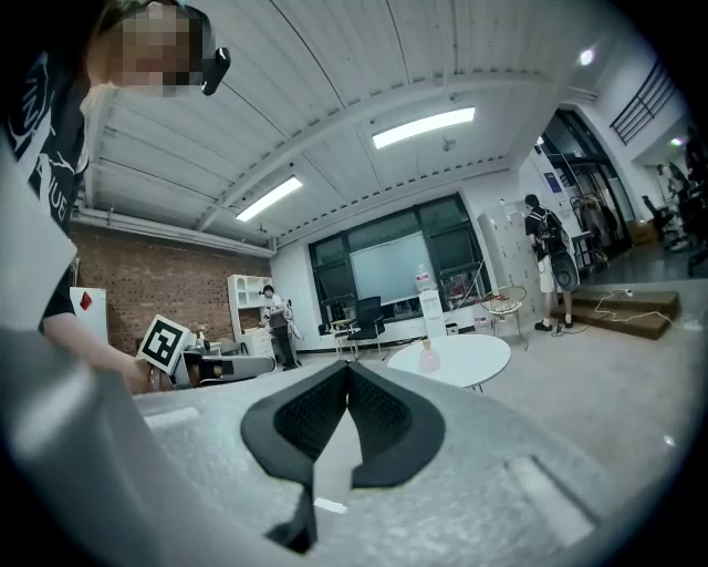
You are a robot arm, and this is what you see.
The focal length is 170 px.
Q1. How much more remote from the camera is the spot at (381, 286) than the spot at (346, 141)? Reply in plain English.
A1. The extra depth of the spot at (381, 286) over the spot at (346, 141) is 1.65 meters.

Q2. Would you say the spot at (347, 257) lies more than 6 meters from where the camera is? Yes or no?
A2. No

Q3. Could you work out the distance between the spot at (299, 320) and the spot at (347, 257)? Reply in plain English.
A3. From the spot at (299, 320) to the spot at (347, 257) it is 1.78 meters.

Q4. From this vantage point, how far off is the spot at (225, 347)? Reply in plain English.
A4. The camera depth at the spot at (225, 347) is 2.35 meters.

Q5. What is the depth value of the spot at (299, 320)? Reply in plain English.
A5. The depth of the spot at (299, 320) is 3.59 meters.

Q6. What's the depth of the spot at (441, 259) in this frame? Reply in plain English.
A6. In camera coordinates, the spot at (441, 259) has a depth of 2.93 meters.

